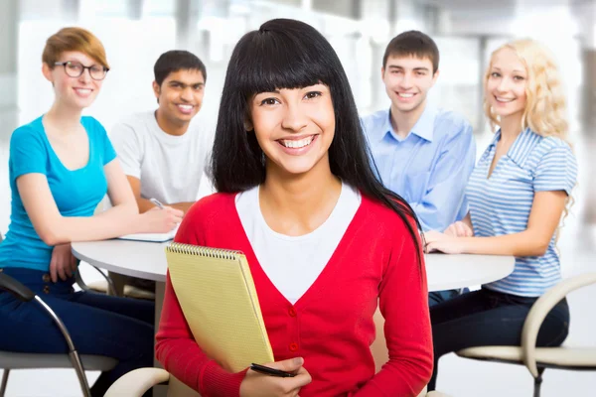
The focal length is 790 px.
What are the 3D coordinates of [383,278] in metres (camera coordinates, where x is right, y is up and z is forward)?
(0.16, -0.15, 1.53)

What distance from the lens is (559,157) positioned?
2.46m

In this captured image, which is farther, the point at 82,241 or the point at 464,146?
the point at 464,146

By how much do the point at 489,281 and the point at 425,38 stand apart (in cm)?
143

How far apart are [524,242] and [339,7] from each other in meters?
6.99

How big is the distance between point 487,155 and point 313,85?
1.39m

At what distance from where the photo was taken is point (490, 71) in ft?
9.04

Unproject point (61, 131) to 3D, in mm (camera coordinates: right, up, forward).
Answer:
(-790, 224, 2652)

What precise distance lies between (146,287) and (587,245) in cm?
488

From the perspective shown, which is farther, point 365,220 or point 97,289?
point 97,289

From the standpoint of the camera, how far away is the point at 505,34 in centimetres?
928

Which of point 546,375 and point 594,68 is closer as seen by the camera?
point 546,375

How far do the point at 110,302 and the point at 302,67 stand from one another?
1.44 m

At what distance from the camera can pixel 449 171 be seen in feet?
10.3

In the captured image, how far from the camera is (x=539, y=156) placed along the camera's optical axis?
2.48 metres

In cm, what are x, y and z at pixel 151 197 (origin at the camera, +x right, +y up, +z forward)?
(-66, 1, 358)

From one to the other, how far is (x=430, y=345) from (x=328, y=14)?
784 cm

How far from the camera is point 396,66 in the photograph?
3217 mm

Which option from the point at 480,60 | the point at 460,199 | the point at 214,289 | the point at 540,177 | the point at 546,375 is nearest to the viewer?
the point at 214,289

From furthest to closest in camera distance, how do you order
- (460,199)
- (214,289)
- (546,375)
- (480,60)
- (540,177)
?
(480,60), (546,375), (460,199), (540,177), (214,289)

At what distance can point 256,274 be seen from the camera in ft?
4.94

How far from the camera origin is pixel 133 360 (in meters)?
2.34

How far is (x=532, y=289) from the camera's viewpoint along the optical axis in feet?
8.14
